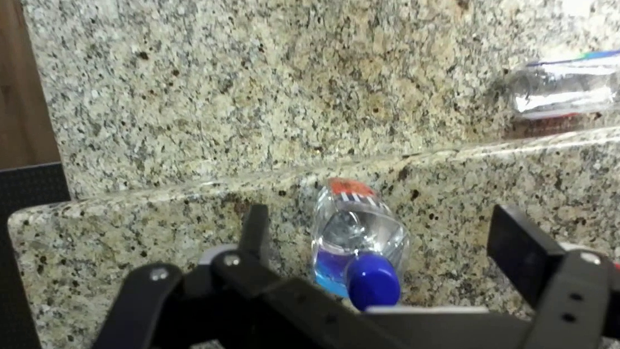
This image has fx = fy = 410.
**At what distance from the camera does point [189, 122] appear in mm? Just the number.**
504

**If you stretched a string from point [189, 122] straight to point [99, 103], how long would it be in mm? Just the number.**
110

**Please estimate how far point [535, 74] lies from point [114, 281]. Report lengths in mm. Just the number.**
498

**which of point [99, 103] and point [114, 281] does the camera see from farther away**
point [99, 103]

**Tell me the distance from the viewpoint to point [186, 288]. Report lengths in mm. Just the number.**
111

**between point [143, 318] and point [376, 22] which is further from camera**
point [376, 22]

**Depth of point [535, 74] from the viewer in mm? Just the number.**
451

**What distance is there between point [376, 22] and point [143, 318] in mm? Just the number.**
465

